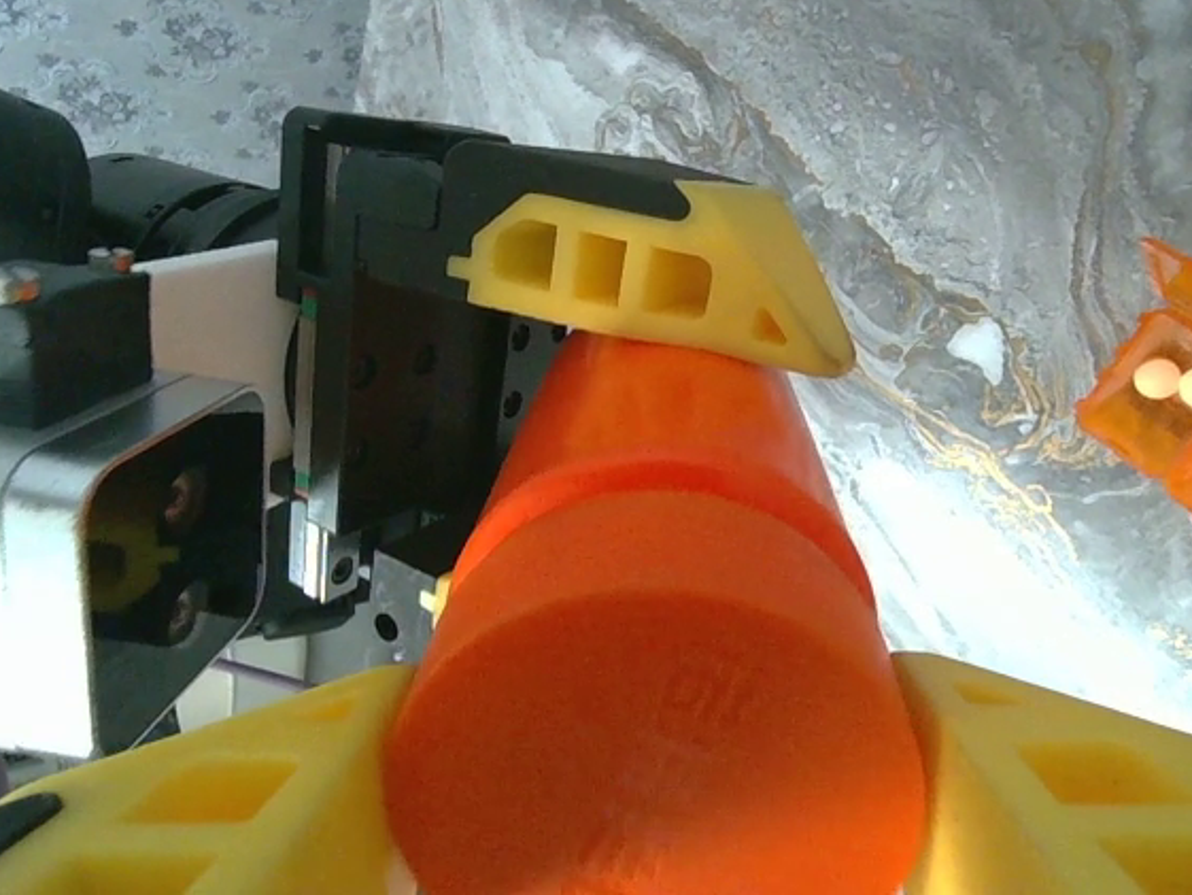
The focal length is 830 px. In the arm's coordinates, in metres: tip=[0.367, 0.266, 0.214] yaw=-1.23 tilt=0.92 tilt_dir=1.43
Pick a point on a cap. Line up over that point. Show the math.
Cap: pixel (644, 757)
Going straight down, the gripper lands at: (1181, 487)
Offset right in the image ≈ 0.016 m (measured parallel to the ground, though from here the point appears left of the landing spot)
Offset up in the image ≈ 0.005 m (measured parallel to the ground, though from here the point appears below the landing spot)
Image right, in the arm's axes = (cos(yaw), sin(yaw)) = (cos(-1.23), sin(-1.23)) = (0.334, -0.942)
Image up, in the arm's axes = (-sin(yaw), cos(yaw)) = (0.942, 0.334)
Move = offset right * image right + offset up * image up = 0.016 * (0.334, -0.942) + 0.005 * (0.942, 0.334) = (0.010, -0.013) m
Goal = tip + move = (0.367, 0.266) + (0.010, -0.013) = (0.377, 0.253) m
Length of the move = sqrt(0.010^2 + (-0.013)^2) = 0.016 m
Lined up already (within 0.02 m)? 0.016 < 0.02, so yes
